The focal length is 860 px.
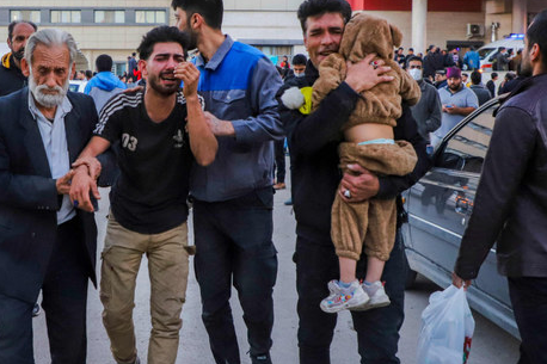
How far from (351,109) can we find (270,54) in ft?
141

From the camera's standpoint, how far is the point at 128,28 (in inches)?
2585

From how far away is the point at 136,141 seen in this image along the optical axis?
4108 millimetres

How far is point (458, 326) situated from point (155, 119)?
1710 millimetres

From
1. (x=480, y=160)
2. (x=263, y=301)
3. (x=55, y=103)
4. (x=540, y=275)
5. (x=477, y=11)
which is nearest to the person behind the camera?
(x=540, y=275)

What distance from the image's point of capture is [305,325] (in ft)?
12.6

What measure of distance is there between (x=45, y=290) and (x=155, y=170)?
0.79 metres

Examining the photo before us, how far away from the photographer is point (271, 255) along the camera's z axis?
15.0 feet

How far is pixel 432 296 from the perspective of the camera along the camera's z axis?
375 centimetres

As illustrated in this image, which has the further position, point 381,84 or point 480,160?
point 480,160

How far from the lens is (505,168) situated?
3304 mm

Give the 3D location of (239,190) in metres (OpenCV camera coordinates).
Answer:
(-0.17, 0.04, 4.37)

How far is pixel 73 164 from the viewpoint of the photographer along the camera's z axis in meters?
3.80

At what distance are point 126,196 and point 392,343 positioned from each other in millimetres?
1528

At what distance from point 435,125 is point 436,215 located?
415 cm

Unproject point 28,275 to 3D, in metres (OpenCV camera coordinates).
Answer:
(-1.11, 0.42, 3.86)

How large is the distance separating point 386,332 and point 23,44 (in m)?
3.66

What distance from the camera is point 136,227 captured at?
4.23m

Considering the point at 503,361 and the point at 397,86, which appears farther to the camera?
the point at 503,361

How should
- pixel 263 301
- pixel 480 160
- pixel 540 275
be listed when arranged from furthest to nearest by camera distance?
pixel 480 160, pixel 263 301, pixel 540 275

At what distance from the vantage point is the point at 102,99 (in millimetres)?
8917

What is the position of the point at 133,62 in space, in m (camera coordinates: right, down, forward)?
(-5.40, -4.59, 33.16)

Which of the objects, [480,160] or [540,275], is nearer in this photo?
[540,275]
